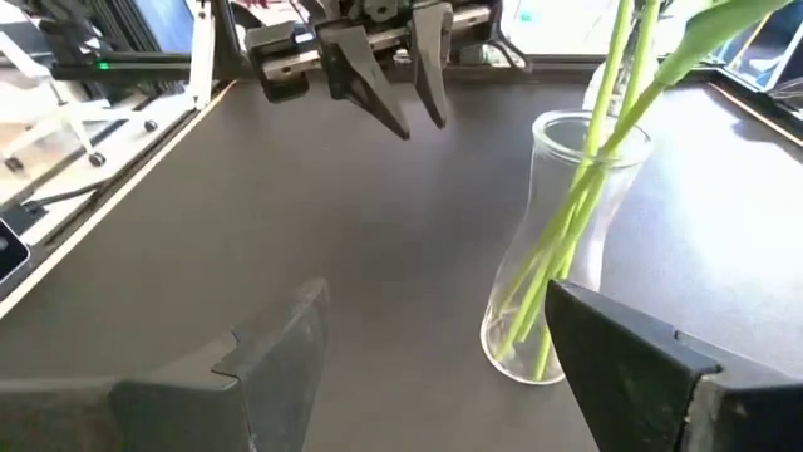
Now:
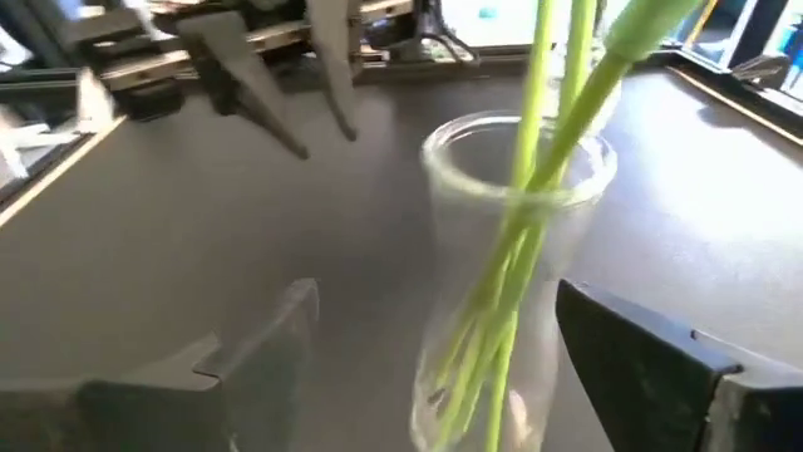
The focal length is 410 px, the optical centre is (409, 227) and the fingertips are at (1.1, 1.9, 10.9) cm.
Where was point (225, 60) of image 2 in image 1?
[351, 60]
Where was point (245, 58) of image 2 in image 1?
[368, 59]
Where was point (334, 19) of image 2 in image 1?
[432, 30]
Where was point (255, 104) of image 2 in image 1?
[365, 94]
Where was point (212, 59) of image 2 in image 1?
[342, 59]
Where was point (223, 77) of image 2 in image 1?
[347, 72]
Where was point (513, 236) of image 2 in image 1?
[580, 189]
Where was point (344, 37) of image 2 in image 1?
[438, 43]
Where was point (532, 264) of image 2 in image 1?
[591, 210]
